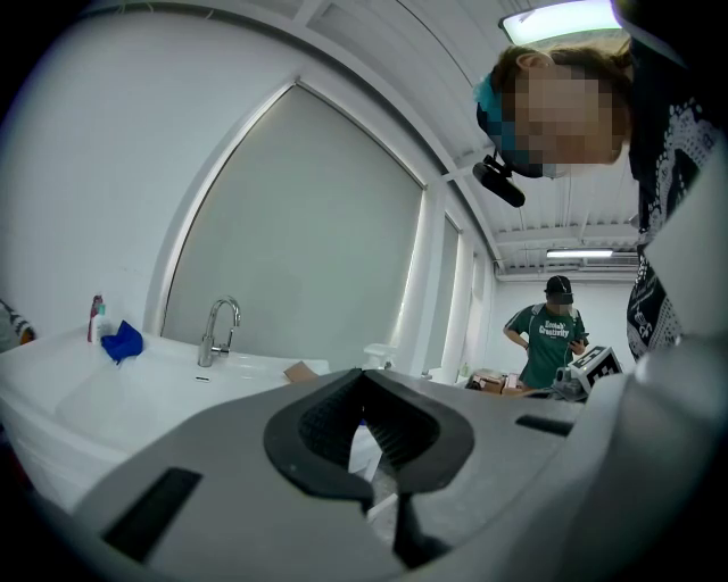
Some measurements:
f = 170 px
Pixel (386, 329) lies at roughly 1377mm from the camera.
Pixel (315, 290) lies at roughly 975mm from the camera.
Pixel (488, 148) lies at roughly 1271mm from the camera.
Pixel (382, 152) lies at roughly 1313mm from the camera.
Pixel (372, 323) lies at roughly 1276mm from the camera.
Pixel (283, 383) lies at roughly 556mm from the camera.
